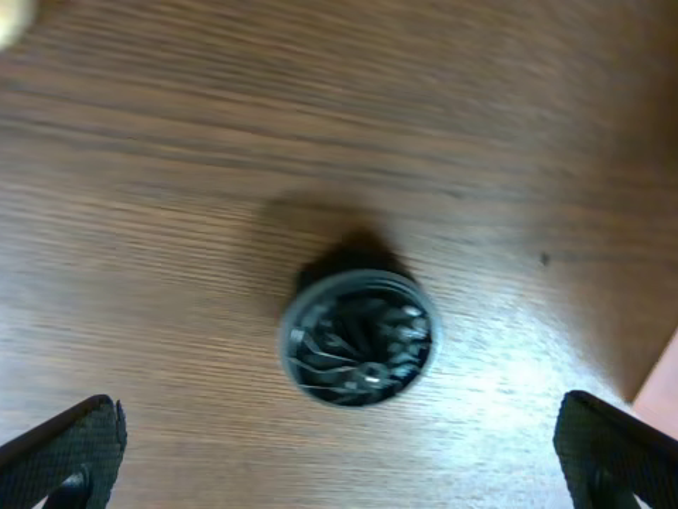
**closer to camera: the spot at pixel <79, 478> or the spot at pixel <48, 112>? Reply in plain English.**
In the comparison between the spot at pixel <79, 478> and the spot at pixel <48, 112>, the closer to the camera is the spot at pixel <79, 478>.

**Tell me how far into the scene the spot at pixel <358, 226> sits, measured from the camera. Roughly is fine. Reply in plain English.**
The estimated depth of the spot at pixel <358, 226> from the camera is 15 centimeters.

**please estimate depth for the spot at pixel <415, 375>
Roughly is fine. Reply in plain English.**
Along the camera's viewing axis, the spot at pixel <415, 375> is 15 centimeters out.

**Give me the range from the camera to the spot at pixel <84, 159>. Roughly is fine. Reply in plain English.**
The spot at pixel <84, 159> has a depth from the camera of 14 centimeters.

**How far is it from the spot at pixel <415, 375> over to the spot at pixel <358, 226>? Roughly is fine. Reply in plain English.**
The actual distance between the spot at pixel <415, 375> and the spot at pixel <358, 226> is close to 5 centimeters.

